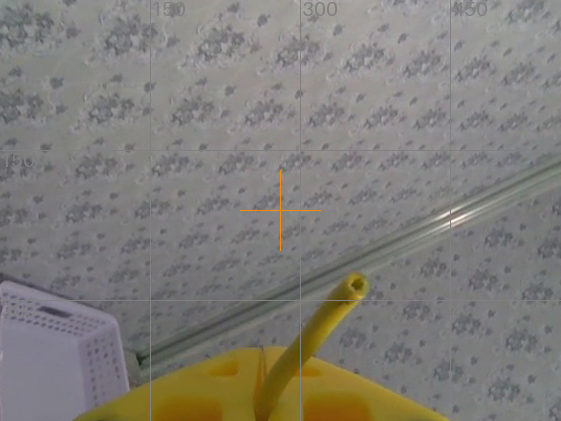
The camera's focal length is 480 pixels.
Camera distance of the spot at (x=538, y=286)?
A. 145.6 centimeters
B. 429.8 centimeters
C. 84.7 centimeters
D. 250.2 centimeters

C. 84.7 centimeters

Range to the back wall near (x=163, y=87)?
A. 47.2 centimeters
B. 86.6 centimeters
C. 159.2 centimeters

A. 47.2 centimeters

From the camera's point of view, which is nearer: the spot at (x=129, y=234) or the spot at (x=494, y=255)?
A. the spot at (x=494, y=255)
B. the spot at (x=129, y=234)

B. the spot at (x=129, y=234)

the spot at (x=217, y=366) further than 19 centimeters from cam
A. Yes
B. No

B. No

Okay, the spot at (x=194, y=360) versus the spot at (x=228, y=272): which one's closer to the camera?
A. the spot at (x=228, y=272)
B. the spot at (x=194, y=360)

A. the spot at (x=228, y=272)

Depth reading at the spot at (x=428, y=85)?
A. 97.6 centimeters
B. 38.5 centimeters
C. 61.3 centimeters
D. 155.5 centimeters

C. 61.3 centimeters

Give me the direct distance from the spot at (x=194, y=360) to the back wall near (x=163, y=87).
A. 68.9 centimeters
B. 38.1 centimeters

A. 68.9 centimeters

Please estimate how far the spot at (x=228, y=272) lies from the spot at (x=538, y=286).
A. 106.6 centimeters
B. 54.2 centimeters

B. 54.2 centimeters

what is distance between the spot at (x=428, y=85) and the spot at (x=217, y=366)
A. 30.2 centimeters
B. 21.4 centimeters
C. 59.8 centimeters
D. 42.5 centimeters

C. 59.8 centimeters

